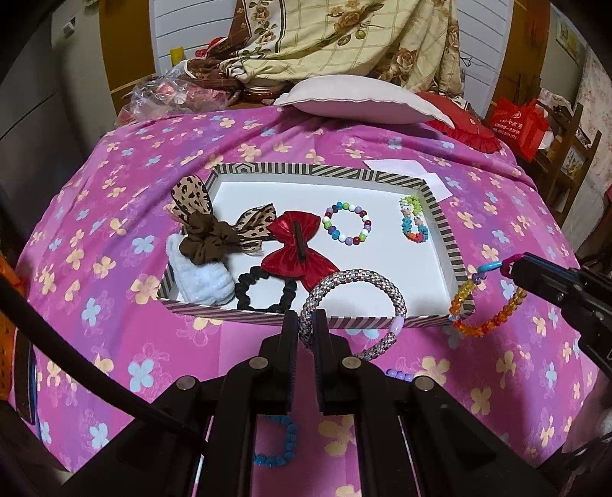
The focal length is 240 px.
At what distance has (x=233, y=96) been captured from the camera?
665mm

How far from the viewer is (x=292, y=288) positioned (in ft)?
0.775

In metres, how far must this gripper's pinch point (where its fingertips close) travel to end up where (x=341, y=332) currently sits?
0.109

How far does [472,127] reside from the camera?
509 mm

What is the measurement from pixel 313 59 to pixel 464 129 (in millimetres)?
583

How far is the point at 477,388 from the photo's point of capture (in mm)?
182

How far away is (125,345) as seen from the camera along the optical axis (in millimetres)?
193

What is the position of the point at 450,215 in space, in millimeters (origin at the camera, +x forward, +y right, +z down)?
(341, 243, -69)

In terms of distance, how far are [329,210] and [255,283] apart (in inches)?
5.53

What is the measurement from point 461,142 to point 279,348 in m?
0.712

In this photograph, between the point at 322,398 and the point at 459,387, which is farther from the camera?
the point at 459,387

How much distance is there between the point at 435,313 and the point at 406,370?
0.078 meters

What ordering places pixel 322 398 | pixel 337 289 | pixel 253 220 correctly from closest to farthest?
pixel 322 398 < pixel 337 289 < pixel 253 220

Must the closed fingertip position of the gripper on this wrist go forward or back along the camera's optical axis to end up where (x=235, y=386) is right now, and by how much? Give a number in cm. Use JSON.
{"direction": "back", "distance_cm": 6.5}

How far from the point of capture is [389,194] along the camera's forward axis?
1.152 feet

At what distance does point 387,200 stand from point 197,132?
46.9 cm

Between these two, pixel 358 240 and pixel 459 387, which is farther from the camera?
pixel 358 240

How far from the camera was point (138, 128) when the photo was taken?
51.9 cm

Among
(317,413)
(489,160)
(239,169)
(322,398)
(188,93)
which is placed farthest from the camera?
(188,93)

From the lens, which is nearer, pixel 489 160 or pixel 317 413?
pixel 317 413

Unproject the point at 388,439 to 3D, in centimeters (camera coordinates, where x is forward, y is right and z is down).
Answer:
(4.4, 2.1, 4.7)

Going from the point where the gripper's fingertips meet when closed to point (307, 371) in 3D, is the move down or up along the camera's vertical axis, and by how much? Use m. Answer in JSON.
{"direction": "down", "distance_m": 0.072}

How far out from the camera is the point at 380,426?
4.9cm

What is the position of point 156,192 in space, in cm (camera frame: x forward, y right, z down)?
(31.4, -24.3, -10.3)

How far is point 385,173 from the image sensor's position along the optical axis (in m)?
0.329

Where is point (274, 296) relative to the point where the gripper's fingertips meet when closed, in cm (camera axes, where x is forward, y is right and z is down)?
(11.3, -3.3, 0.6)

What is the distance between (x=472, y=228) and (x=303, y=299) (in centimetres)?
31.5
